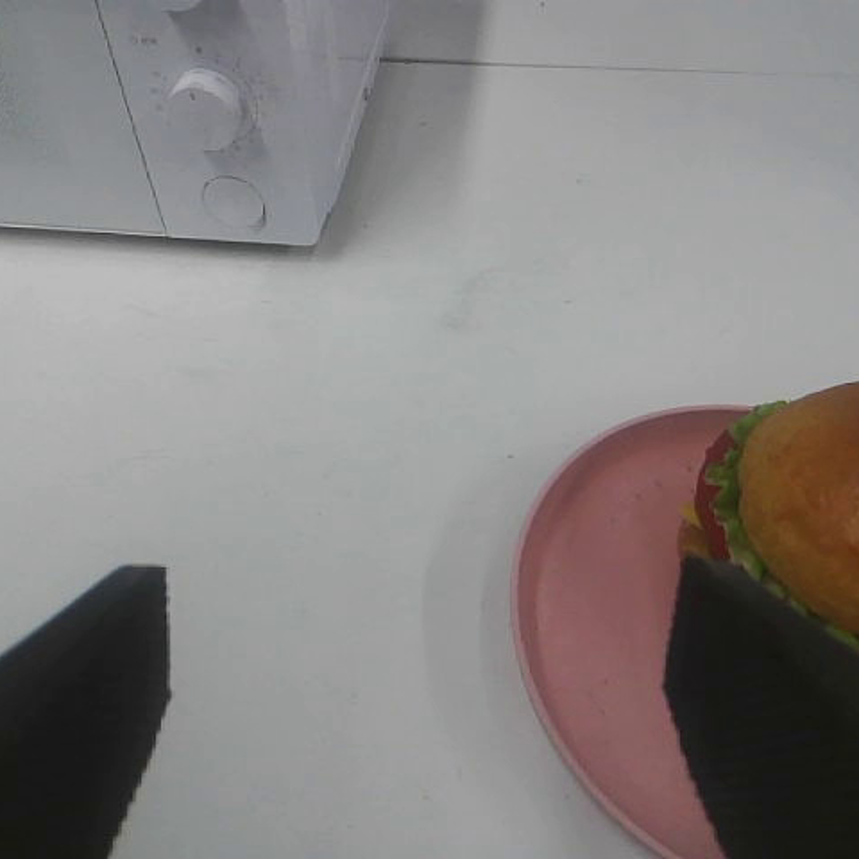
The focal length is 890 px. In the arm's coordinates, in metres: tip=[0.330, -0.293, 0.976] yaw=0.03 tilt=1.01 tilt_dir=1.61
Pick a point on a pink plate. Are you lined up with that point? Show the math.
Pink plate: at (609, 589)
Spot straight below the gripper: below the picture
Offset right in the picture ≈ 0.086 m
Offset up in the picture ≈ 0.120 m
Picture right, in the arm's axes = (cos(yaw), sin(yaw)) = (cos(0.03), sin(0.03)) = (1.000, 0.030)
Picture up, in the arm's axes = (-sin(yaw), cos(yaw)) = (-0.030, 1.000)
Move = offset right × picture right + offset up × picture up = 0.086 × (1.000, 0.030) + 0.120 × (-0.030, 1.000) = (0.082, 0.123) m
Goal = tip + move = (0.330, -0.293) + (0.082, 0.123) = (0.412, -0.170) m
Distance to move = √(0.082² + 0.123²) = 0.148 m
Lined up (within 0.02 m)? 0.148 ≥ 0.02, so no
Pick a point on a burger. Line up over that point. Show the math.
Burger: at (854, 509)
Spot straight below the gripper: below the picture
Offset right in the picture ≈ 0.152 m
Offset up in the picture ≈ 0.106 m
Picture right, in the arm's axes = (cos(yaw), sin(yaw)) = (cos(0.03), sin(0.03)) = (1.000, 0.030)
Picture up, in the arm's axes = (-sin(yaw), cos(yaw)) = (-0.030, 1.000)
Move = offset right × picture right + offset up × picture up = 0.152 × (1.000, 0.030) + 0.106 × (-0.030, 1.000) = (0.149, 0.111) m
Goal = tip + move = (0.330, -0.293) + (0.149, 0.111) = (0.479, -0.182) m
Distance to move = √(0.149² + 0.111²) = 0.186 m
Already lined up (within 0.02 m)? 0.186 ≥ 0.02, so no
